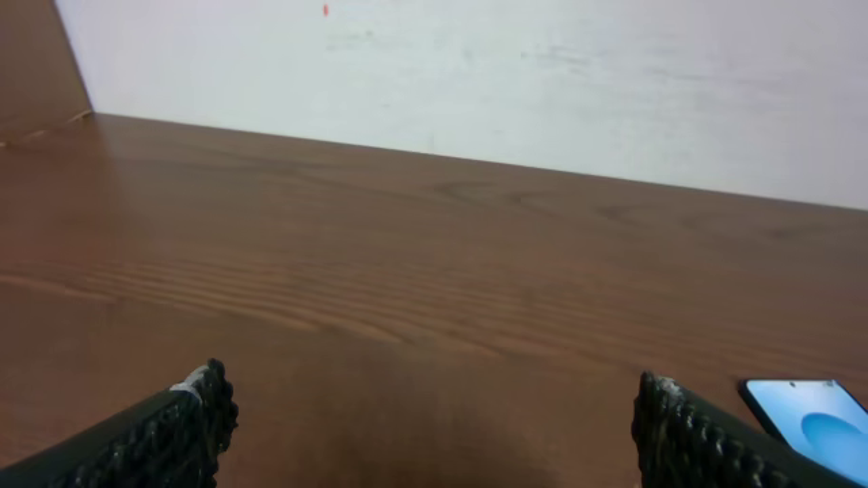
The phone at x=809, y=412 is on the left or the right of the end effector? Tell me briefly.

The phone at x=809, y=412? right.

Give me the depth of the phone at x=809, y=412. (Unit: m) A rough figure will do. Tell me briefly.

0.29 m.

In the gripper's own coordinates, how far up or down is the phone at x=809, y=412 from its approach axis, in m? A rough figure will do. Tell me briefly.

Estimate: 0.15 m down.

